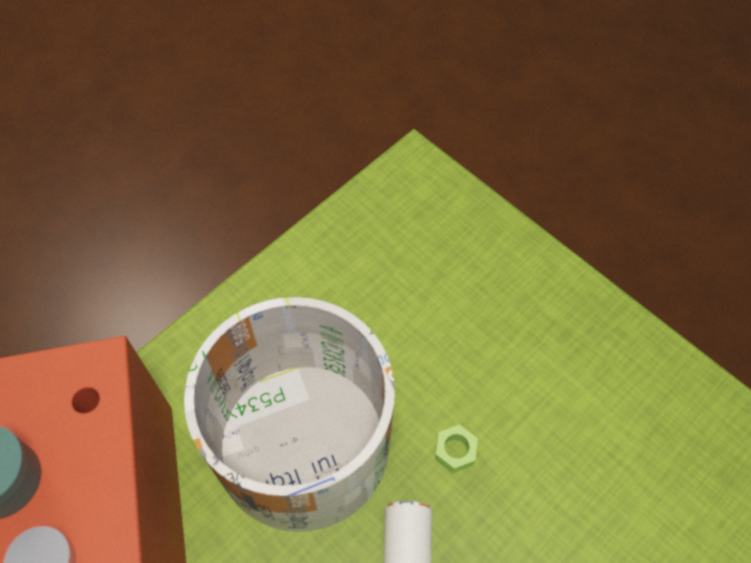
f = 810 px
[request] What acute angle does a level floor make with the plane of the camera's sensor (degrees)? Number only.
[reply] 29
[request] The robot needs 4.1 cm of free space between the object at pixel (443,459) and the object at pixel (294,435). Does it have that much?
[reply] nope
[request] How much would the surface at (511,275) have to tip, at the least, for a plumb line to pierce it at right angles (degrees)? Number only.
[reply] 0
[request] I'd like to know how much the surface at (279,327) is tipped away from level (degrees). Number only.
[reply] 90
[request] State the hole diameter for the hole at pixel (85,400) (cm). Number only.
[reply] 0.9
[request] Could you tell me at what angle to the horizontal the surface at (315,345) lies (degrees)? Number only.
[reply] 89
